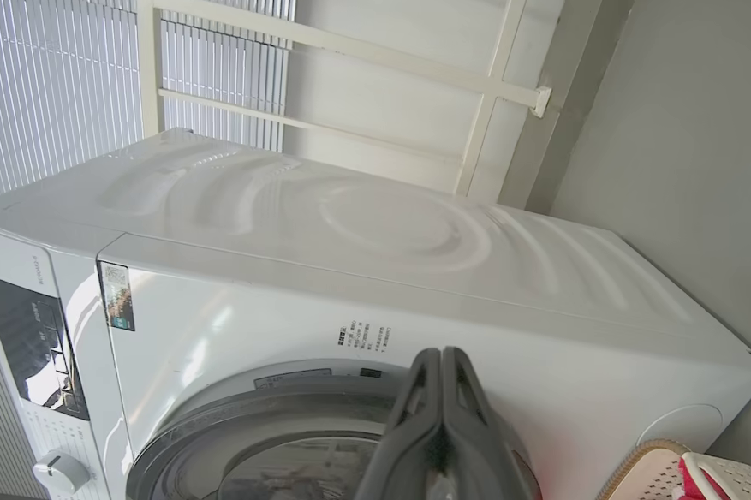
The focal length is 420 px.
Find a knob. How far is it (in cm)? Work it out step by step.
Position in the image: (62, 473)
Endpoints: (44, 456), (77, 489)
Size in pixels = sqrt((77 - 44)^2 + (489 - 456)^2) = 47 px
Physical size ≈ 5.3 cm
Distance from the camera = focal length * physical size / size in pixels = 420 * 5.3 / 47 = 47.4 cm
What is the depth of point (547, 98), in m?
1.093
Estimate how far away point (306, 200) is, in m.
0.523
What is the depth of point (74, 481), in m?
0.465
